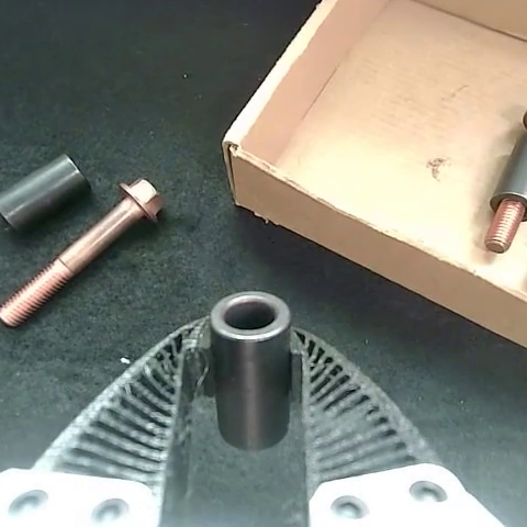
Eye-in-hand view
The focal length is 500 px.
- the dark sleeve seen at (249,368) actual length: 40 mm
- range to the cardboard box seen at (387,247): 171 mm
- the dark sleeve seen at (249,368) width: 19 mm
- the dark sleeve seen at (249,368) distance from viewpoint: 113 mm
